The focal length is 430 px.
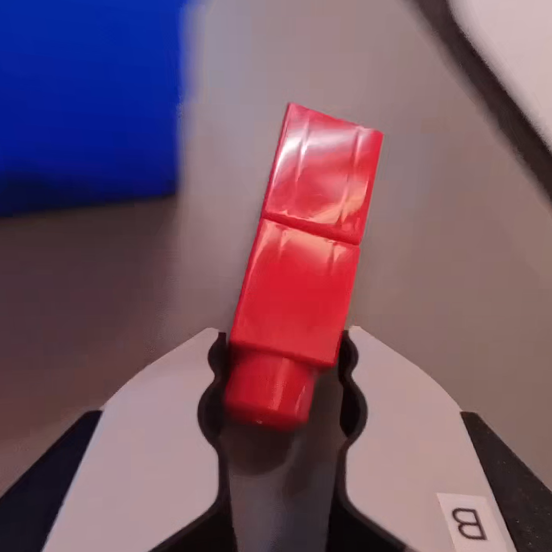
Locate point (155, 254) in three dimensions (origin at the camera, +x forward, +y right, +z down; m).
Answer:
(0.154, -0.042, -0.005)

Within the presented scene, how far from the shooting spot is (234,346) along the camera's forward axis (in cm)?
12.0

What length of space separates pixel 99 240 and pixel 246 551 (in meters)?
0.12

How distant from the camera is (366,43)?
199 millimetres

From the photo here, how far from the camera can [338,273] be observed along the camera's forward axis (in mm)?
126

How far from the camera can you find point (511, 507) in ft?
0.21

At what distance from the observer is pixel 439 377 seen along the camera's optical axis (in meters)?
0.15

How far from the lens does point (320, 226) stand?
0.423 ft

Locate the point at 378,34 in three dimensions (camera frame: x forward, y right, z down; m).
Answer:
(0.202, 0.043, -0.096)

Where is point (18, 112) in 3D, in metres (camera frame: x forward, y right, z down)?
(0.105, -0.056, -0.033)

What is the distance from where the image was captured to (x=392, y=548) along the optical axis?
0.06m

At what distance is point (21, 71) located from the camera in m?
0.09

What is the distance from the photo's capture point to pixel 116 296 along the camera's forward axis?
0.483ft
